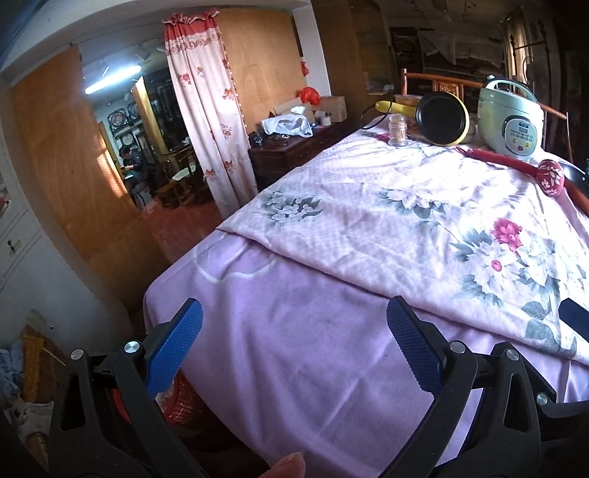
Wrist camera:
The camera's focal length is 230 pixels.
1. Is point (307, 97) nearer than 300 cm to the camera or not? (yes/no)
Yes
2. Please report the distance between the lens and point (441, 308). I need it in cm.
Looks like 17.2 cm.
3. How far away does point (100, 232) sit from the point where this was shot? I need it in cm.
That's 106.4 cm.
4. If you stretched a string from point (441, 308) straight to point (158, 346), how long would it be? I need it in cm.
They're about 21.8 cm apart.
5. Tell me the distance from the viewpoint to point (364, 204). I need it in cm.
Approximately 30.9 cm.
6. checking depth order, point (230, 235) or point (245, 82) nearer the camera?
The closer one is point (230, 235).
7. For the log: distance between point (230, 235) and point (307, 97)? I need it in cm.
~220.8 cm
